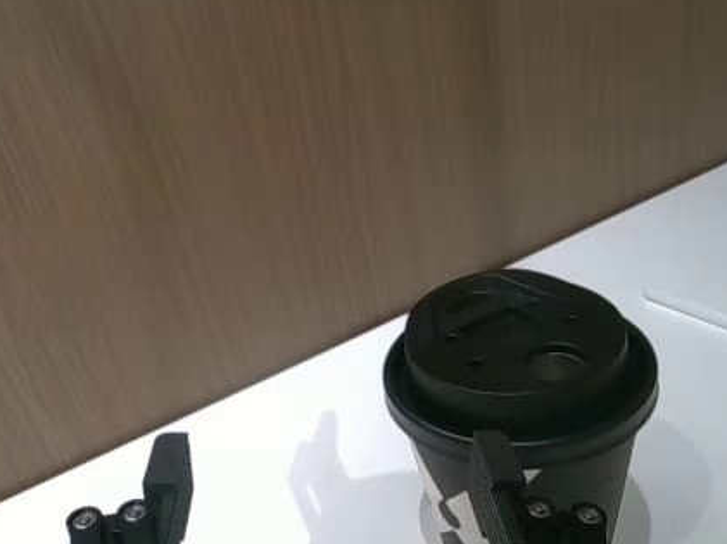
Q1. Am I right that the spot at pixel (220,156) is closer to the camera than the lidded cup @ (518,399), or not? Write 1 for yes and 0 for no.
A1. 0

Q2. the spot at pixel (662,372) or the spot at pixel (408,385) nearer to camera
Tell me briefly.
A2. That would be the spot at pixel (408,385).

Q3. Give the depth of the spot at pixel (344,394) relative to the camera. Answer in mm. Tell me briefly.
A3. The camera is 387 mm from the spot at pixel (344,394).

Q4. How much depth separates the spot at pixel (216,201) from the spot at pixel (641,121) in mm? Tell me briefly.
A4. Close to 156 mm.

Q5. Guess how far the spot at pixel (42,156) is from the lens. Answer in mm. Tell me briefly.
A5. Roughly 311 mm from the viewpoint.

